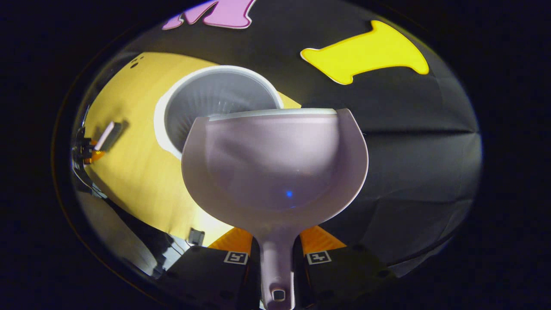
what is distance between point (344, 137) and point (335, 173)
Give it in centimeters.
I'd say 5.3 centimeters.
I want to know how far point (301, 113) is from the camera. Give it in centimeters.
16.0 centimeters from the camera.
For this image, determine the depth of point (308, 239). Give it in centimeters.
I'd say 8.9 centimeters.
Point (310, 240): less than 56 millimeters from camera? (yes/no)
no
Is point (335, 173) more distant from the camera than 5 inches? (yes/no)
yes
